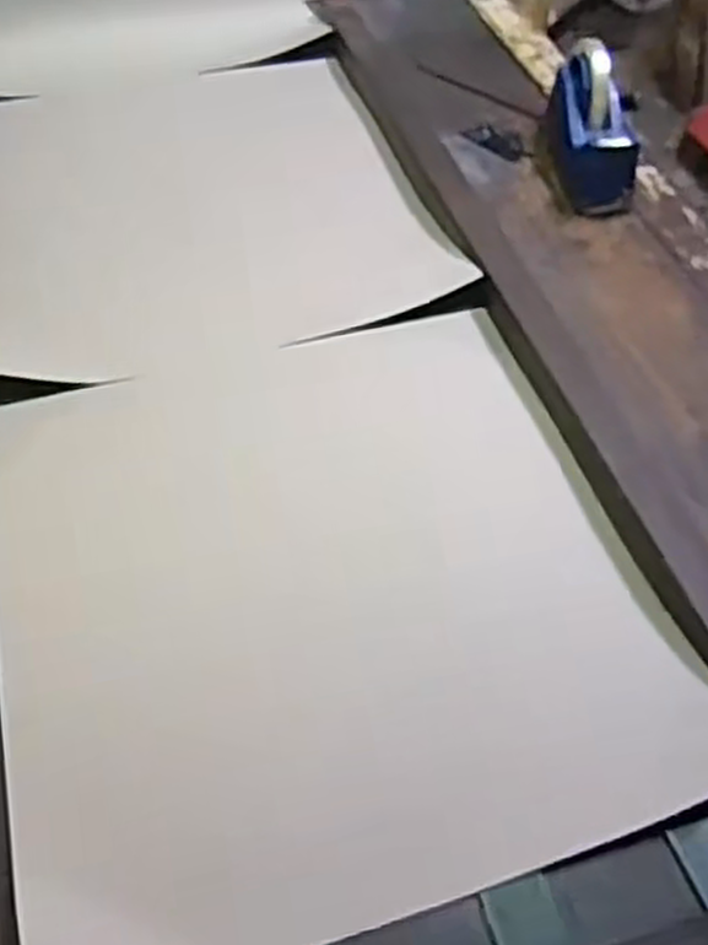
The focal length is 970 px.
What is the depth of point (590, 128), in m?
0.955
